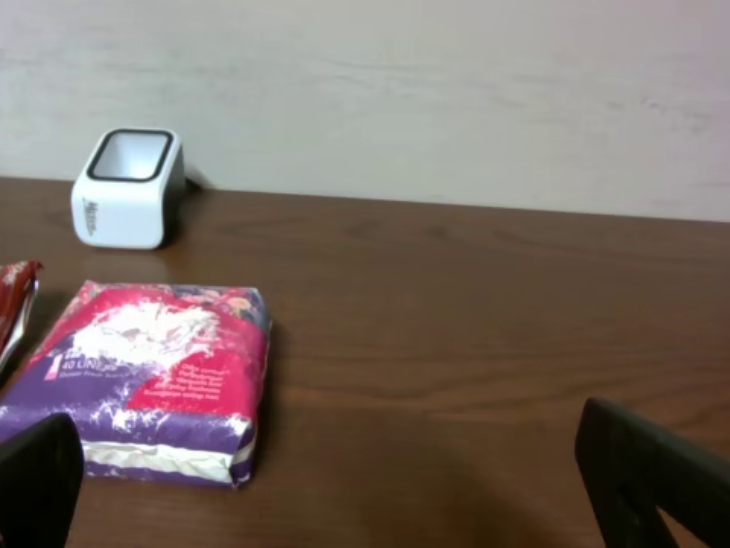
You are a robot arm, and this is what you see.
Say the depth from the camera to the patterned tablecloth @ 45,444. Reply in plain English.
This photo doesn't show any patterned tablecloth.
